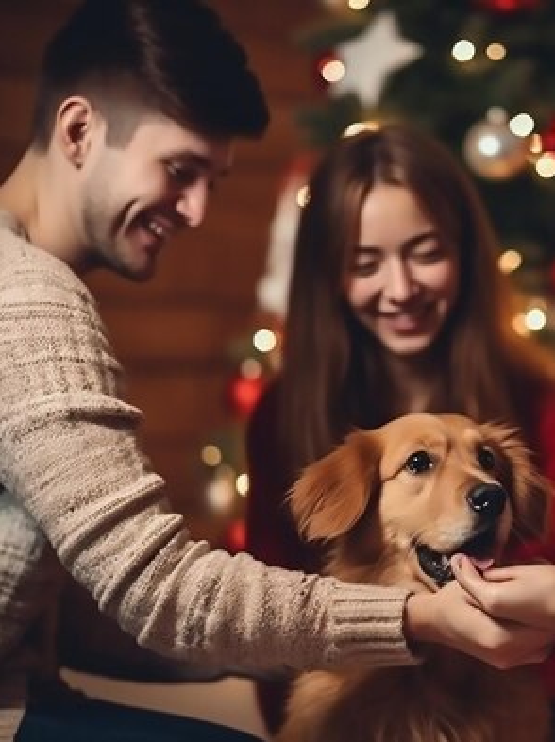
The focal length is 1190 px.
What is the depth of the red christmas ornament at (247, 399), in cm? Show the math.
Edge pixels: (244, 376), (244, 417)
True size ≈ 10.3 cm
Size in pixels = 417 − 376 = 41 px
Depth = focal length × true size ÷ size in pixels = 1190 × 10.3 ÷ 41 = 299.0 cm
